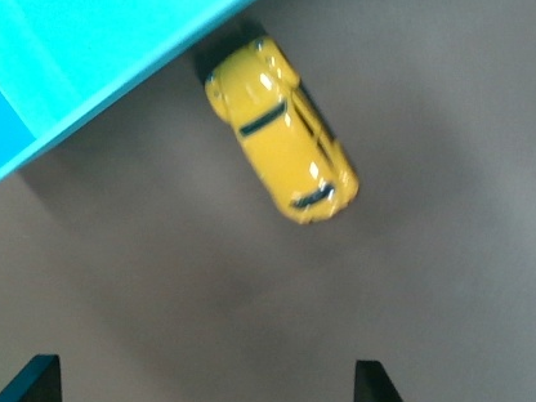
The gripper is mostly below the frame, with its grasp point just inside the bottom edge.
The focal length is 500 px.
- Is moving up or moving down in the wrist cam view what aims the gripper at the yellow beetle car @ x=254, y=90? Reply in plain English.
- In the picture, up.
- sideways offset the yellow beetle car @ x=254, y=90 vs gripper
Reply in plain English.
- Estimate: 0.018 m to the right.
- How far must the jaws travel forward to reach the level of the yellow beetle car @ x=254, y=90? Reply in plain English.
- That'd be 0.109 m.
